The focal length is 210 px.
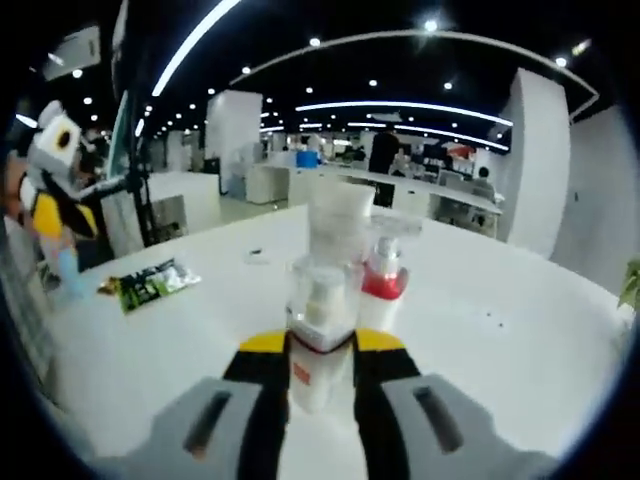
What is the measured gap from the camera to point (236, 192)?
4010 mm

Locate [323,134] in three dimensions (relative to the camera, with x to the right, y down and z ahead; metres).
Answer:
(0.065, -2.868, 5.334)

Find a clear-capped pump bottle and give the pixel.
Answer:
[318,336]

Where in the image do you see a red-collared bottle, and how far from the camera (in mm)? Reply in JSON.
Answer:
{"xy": [383, 283], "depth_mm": 133}

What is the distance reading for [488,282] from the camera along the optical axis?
0.347m

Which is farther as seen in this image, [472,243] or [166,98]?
[166,98]

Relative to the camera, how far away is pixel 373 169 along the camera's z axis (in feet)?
10.297

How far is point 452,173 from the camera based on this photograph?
2.707 meters

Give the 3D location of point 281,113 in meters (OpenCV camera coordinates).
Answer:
(-1.084, -3.399, 4.946)

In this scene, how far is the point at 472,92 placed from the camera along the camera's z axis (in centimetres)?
239.0

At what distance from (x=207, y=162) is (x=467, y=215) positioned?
5.063 m

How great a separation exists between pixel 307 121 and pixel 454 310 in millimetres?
6048

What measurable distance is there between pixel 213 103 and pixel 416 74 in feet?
13.792

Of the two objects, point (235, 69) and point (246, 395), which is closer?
point (246, 395)

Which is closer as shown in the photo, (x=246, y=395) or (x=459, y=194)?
(x=246, y=395)

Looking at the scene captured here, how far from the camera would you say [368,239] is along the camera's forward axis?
5.88 inches

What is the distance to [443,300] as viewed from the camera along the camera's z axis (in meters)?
0.302

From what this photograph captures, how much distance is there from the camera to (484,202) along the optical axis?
74.78 inches

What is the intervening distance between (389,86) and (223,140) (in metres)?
3.623
